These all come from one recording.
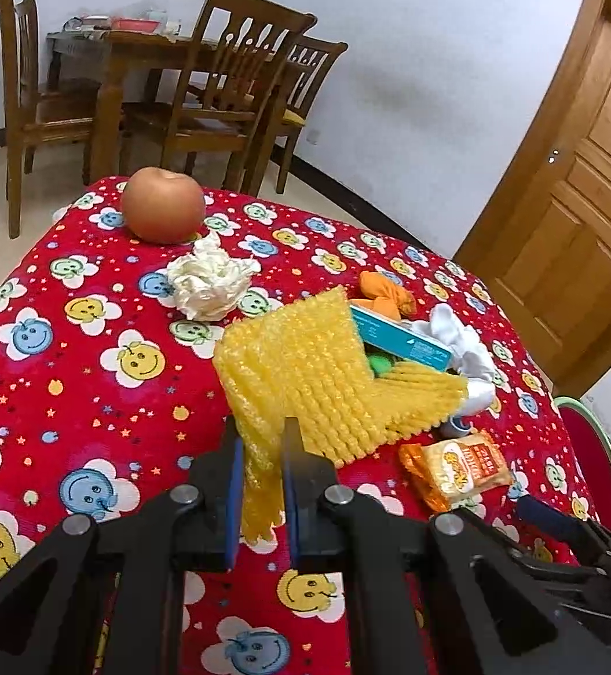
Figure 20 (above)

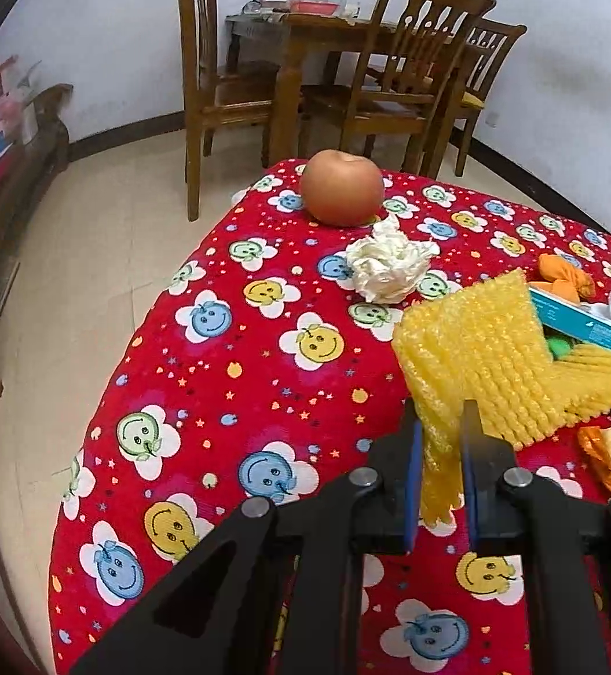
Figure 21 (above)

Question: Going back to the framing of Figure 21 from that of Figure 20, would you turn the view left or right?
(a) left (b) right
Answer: a

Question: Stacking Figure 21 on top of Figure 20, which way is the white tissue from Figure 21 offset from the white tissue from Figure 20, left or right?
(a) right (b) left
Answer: a

